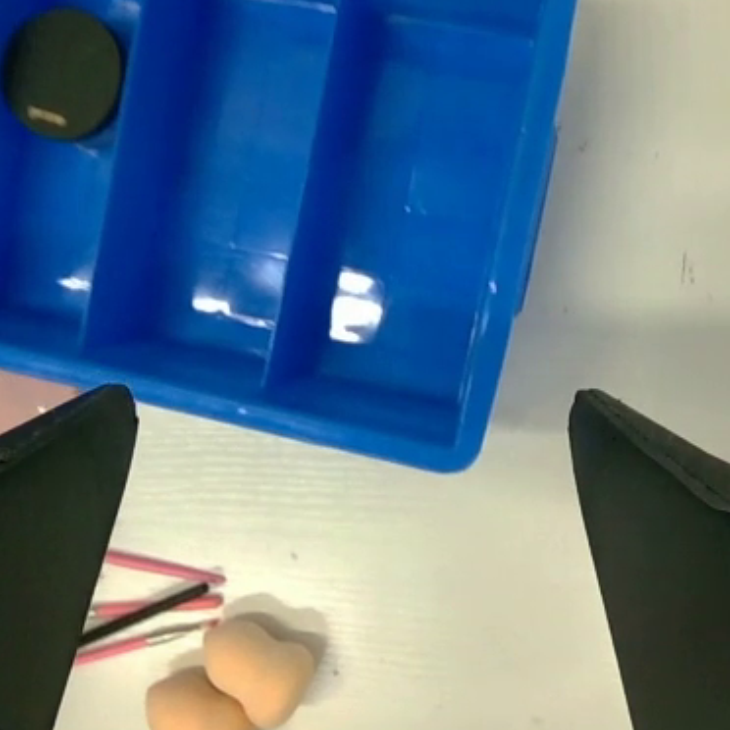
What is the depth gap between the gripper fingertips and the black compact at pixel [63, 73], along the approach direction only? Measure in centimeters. 22.9
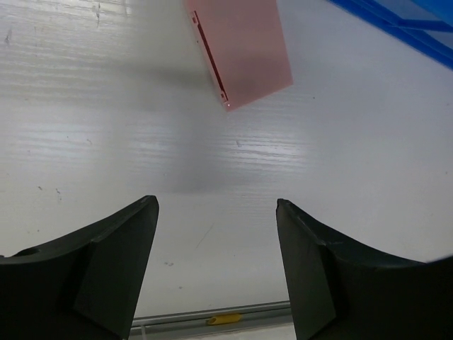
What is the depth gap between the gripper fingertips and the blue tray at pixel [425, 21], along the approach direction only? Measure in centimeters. 8.3
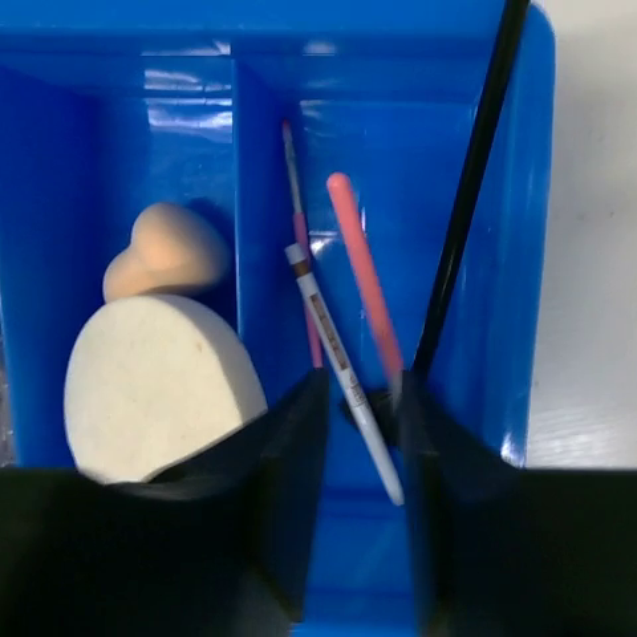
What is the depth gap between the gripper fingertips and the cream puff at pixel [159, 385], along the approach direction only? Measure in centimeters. 1.3
